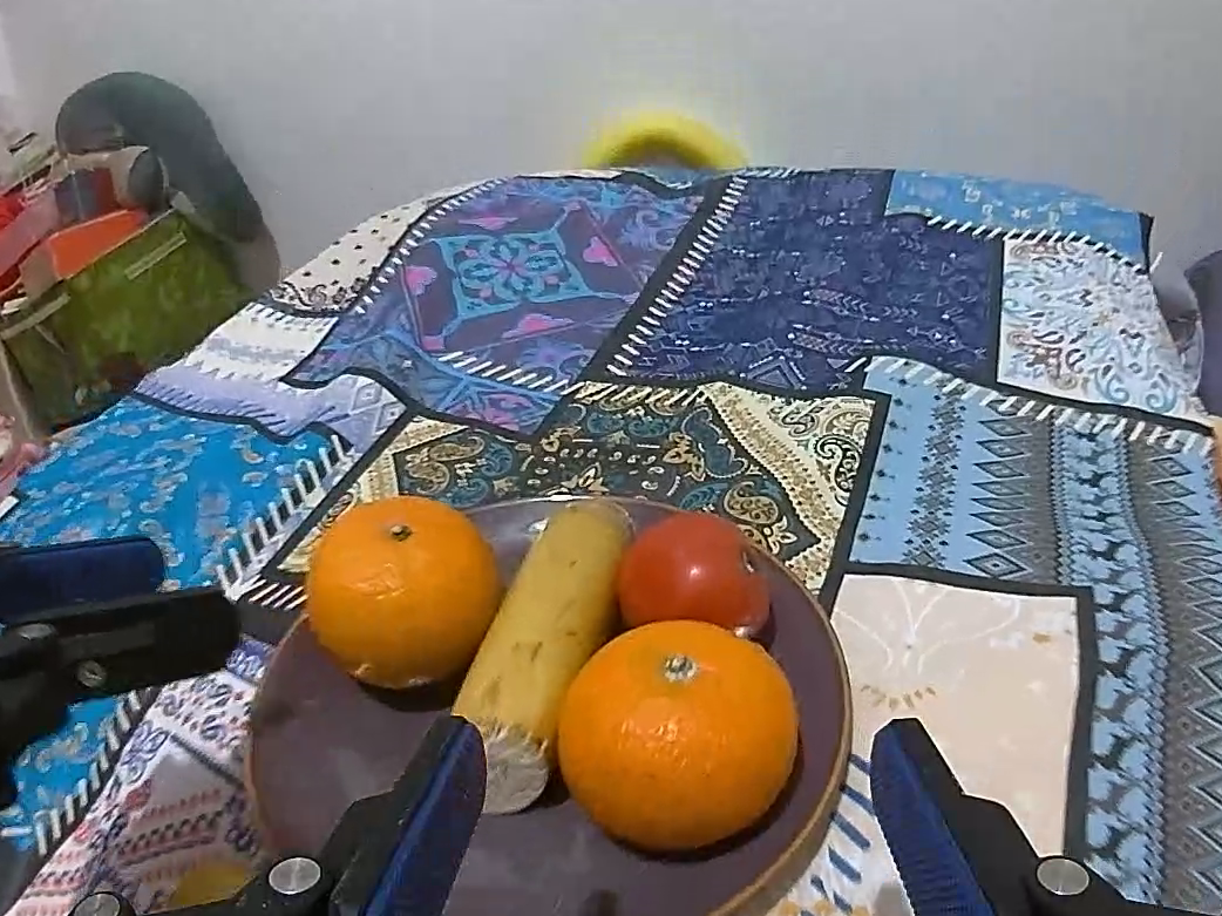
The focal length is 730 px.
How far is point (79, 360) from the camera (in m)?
1.06
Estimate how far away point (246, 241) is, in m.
1.31
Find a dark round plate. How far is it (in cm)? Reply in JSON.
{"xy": [548, 903], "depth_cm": 17.6}
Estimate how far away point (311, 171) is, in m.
1.22
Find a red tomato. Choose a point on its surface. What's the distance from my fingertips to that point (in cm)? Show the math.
Where the fingertips would meet: pixel (677, 755), depth ~ 12.9 cm
Red tomato: pixel (691, 564), depth ~ 22.0 cm
Forward = object depth - fingertip depth = 22.0 - 12.9 = 9.1 cm
Right of the fingertips ~ 0.5 cm
Down from the fingertips ~ -3.4 cm
Total distance = sqrt(forward**2 + right**2 + down**2) = sqrt(9.1**2 + 0.5**2 + (-3.4)**2) = 9.7 cm
